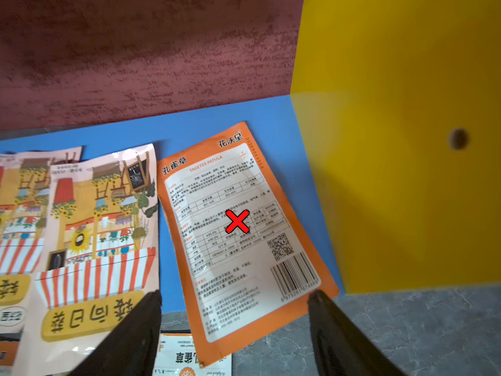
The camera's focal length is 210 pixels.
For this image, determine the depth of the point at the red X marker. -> roughly 187 mm
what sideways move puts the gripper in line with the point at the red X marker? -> right 4 mm
